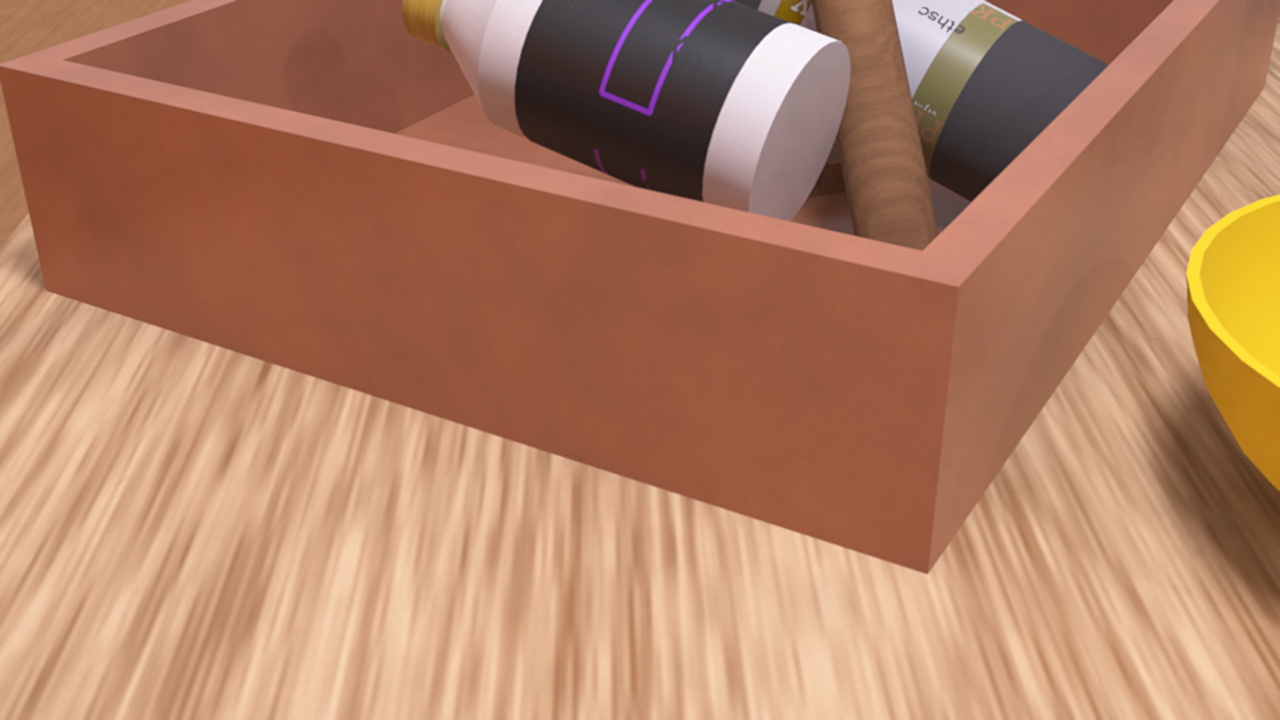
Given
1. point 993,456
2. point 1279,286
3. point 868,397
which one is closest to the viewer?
point 868,397

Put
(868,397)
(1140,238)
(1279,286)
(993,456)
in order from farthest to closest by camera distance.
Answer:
(1140,238) → (1279,286) → (993,456) → (868,397)

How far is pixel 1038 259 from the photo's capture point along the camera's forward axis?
14.76 inches

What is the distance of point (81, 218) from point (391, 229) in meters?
0.12

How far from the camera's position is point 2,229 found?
93.39 inches

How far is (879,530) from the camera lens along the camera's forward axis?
1.173ft

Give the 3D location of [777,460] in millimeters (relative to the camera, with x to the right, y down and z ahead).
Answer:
(33, 24, 364)

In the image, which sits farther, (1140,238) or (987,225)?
(1140,238)

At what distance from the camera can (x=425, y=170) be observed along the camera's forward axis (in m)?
0.38

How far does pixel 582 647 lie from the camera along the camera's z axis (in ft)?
1.09

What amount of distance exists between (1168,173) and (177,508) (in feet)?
1.09

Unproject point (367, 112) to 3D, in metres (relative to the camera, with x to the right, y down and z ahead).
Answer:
(-0.105, -0.096, 0.587)

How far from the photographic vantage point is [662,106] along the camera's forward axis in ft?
1.40

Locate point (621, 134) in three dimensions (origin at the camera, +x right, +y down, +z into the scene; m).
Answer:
(-0.005, -0.065, 0.436)

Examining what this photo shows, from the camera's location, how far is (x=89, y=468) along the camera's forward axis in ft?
1.30

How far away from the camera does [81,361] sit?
0.45 m

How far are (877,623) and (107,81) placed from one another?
0.27m

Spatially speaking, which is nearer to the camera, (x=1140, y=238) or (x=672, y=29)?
(x=672, y=29)

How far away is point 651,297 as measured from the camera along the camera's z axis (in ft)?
1.19

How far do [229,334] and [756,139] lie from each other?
0.17 metres

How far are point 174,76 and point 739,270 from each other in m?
0.24

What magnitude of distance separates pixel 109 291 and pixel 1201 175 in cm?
38.8
